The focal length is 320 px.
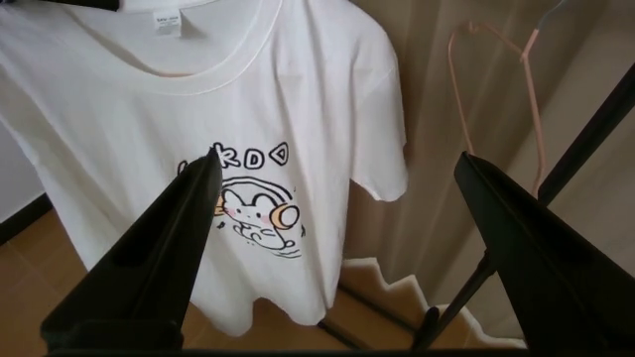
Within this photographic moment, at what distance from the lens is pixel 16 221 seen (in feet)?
4.63

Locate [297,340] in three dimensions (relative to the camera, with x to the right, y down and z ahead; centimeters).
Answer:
(-5.8, 57.5, 113.0)

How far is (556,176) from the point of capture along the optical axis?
14.14 inches

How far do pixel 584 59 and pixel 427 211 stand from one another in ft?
1.90

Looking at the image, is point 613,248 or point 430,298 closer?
point 613,248

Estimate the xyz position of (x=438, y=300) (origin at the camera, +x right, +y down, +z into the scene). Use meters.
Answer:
(0.460, 0.451, 1.171)

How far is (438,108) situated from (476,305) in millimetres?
812

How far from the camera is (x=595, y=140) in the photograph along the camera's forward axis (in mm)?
314

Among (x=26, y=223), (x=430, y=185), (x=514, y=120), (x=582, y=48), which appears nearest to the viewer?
(x=582, y=48)

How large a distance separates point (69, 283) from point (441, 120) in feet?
4.87

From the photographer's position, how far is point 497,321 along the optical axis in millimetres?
1078

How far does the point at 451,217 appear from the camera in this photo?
0.91m

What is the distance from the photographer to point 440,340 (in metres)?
1.09

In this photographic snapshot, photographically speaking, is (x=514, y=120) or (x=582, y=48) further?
(x=514, y=120)

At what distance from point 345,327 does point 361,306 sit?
9.8cm

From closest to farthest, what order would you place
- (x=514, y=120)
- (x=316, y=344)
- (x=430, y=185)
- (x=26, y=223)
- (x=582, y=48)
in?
(x=582, y=48) → (x=514, y=120) → (x=430, y=185) → (x=316, y=344) → (x=26, y=223)

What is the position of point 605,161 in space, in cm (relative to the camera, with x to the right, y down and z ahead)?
(50.5, -3.1, 54.1)

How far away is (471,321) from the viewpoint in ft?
3.71

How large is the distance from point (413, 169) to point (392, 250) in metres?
0.44

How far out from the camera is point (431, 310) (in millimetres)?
1152

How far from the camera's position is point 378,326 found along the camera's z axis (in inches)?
44.92

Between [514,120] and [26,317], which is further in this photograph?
[26,317]

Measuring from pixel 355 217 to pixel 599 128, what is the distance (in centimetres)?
82.8
